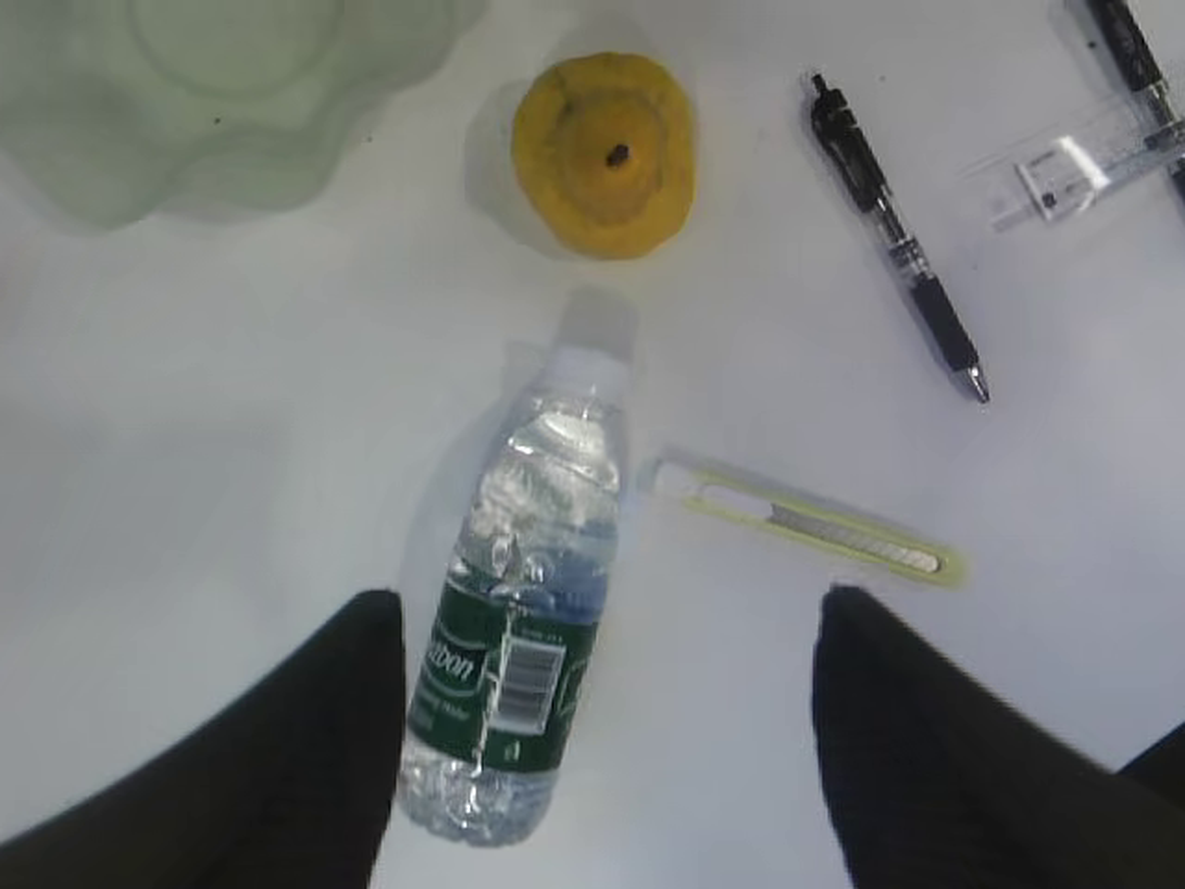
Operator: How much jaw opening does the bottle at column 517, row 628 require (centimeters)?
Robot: 5.8 centimeters.
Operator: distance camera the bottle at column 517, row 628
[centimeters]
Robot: 32.0 centimeters.
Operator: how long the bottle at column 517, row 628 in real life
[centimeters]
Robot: 21.0 centimeters.
